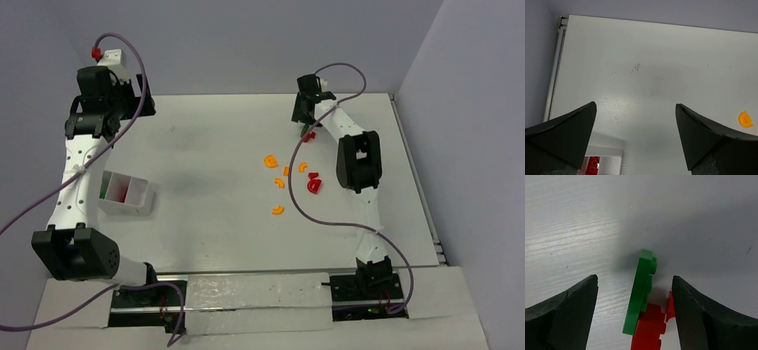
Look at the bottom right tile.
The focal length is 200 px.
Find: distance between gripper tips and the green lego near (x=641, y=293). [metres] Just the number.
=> 0.011
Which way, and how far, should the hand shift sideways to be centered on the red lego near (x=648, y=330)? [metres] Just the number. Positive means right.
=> 0.011
